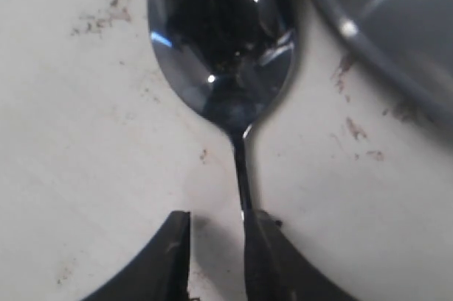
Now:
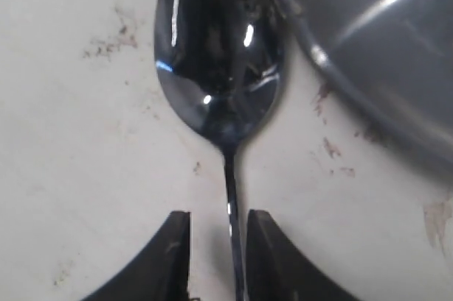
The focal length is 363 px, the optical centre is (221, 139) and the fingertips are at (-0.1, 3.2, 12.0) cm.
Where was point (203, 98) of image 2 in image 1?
[207, 76]
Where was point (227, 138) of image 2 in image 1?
[236, 122]
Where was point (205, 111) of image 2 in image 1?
[209, 91]
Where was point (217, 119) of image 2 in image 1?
[223, 100]
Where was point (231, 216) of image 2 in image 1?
[243, 206]
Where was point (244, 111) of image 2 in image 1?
[254, 89]
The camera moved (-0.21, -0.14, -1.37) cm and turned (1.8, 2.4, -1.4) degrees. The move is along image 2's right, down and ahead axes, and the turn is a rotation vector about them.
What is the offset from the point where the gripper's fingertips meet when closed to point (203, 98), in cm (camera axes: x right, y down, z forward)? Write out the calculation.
In image 1: (207, 76)
Lens distortion: small
With the camera's turn undone = (207, 76) rotated by (-1.8, -2.4, 1.4) degrees = (193, 87)
Shift in y = 87 - 98 = -11 px
Pixels from centre = 87 - 139 = -52 px
Depth = (focal length · move down - pixels from centre · move ahead) / shift = (363 · (-0.14) - (-52) · (-1.37)) / (-11) = (-50.82 - 71.24) / (-11) = -122.06 / (-11) = 11.1 cm
Right of the camera = (x - centre x) · depth / focal length = (203 - 221) · 11.1 / 363 = -0.6 cm
Down from the camera = (y - centre y) · depth / focal length = (98 - 139) · 11.1 / 363 = -1.3 cm
From the fingertips = (right, down, depth) - fingertips = (-0.6, -1.3, 11.1) - (-0.1, 3.2, 12.0) = (-0.5, -4.5, -0.9) cm
Between the fingers? no
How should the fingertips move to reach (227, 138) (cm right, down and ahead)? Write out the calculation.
In image 1: (236, 122)
Lens distortion: small
With the camera's turn undone = (236, 122) rotated by (-1.8, -2.4, 1.4) degrees = (221, 134)
Shift in x = 221 - 227 = -6 px, too small to triangulate
Depth by eye ≈ 11.6 cm
Right of the camera = (x - centre x) · depth / focal length = (227 - 221) · 11.6 / 363 = 0.2 cm
Down from the camera = (y - centre y) · depth / focal length = (138 - 139) · 11.6 / 363 = 0.0 cm
From the fingertips = (right, down, depth) - fingertips = (0.2, 0.0, 11.6) - (-0.1, 3.2, 12.0) = (0.3, -3.2, -0.4) cm
Between the fingers? no
